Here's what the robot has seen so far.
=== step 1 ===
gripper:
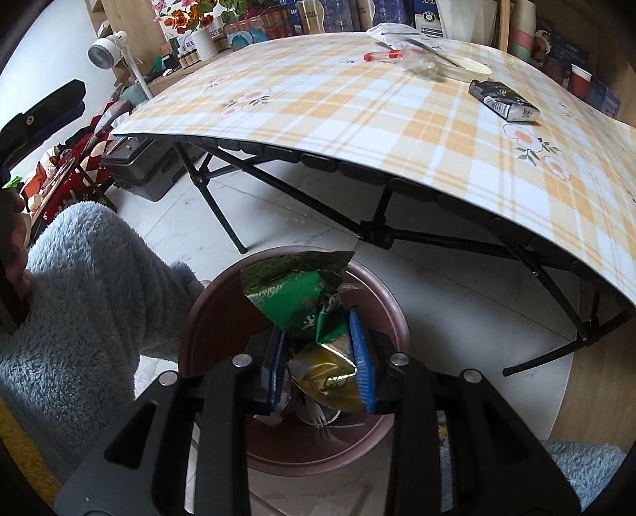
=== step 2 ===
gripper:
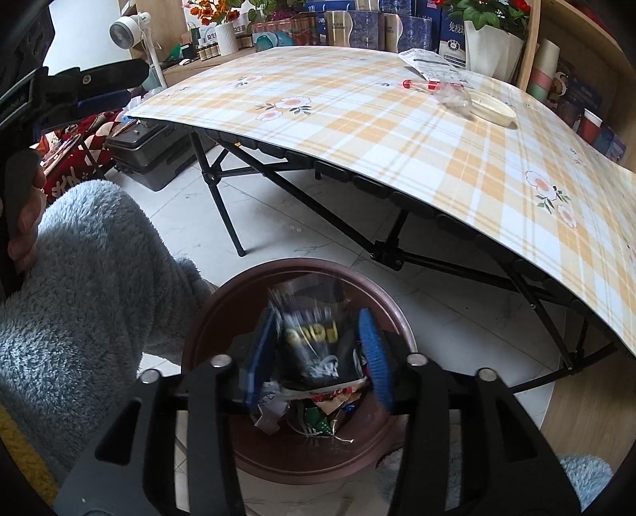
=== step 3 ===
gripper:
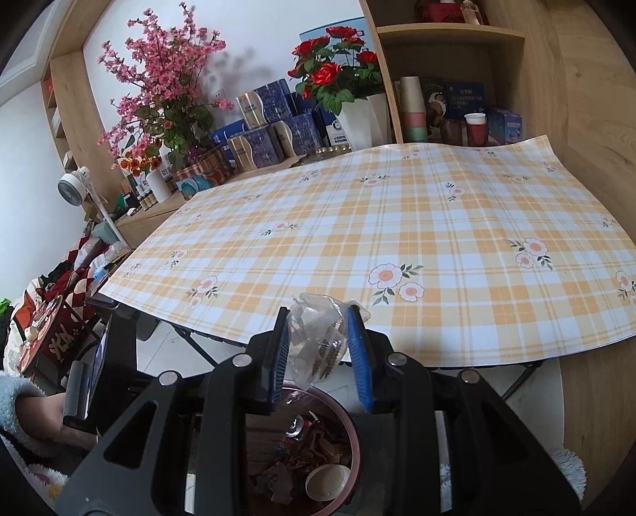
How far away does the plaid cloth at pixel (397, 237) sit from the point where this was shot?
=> 32.1 centimeters
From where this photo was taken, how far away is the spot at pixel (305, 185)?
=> 56.5 centimeters
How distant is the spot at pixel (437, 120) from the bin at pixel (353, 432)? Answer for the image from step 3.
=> 87.9 centimeters
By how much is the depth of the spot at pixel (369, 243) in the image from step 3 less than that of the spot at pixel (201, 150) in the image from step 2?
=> 9.1 centimeters
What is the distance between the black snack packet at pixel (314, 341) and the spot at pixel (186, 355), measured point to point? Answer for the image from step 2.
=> 21.0 centimeters
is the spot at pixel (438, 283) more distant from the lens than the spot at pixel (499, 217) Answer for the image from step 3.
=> nope
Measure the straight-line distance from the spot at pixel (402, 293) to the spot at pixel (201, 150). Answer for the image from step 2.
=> 59.6 centimeters
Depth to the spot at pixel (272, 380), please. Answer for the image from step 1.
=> 7.1 centimeters
